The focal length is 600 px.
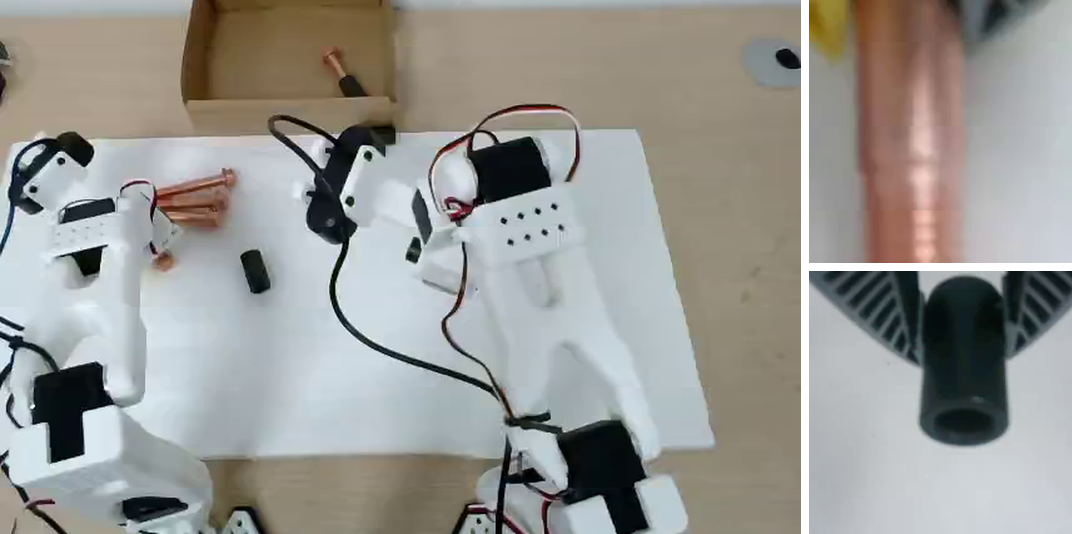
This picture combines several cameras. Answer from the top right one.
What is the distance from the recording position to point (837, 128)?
0.414ft

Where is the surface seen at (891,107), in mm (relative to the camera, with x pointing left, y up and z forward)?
(10, 5, 115)

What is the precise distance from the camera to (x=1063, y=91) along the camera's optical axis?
0.423ft

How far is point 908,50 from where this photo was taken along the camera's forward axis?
0.115 m

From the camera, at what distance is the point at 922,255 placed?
0.382 ft

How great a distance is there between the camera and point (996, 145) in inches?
5.08

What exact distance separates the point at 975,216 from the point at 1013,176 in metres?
0.012

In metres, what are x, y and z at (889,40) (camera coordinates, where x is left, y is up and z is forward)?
(0.010, 0.017, 0.115)

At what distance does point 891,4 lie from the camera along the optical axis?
113 mm

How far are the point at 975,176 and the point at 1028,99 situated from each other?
0.066 feet

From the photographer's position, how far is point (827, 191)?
0.127 meters

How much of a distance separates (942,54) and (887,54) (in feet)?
0.035

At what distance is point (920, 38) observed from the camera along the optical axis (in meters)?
0.115

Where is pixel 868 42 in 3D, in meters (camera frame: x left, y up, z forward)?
(0.014, 0.017, 0.116)

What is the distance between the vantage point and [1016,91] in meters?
0.128
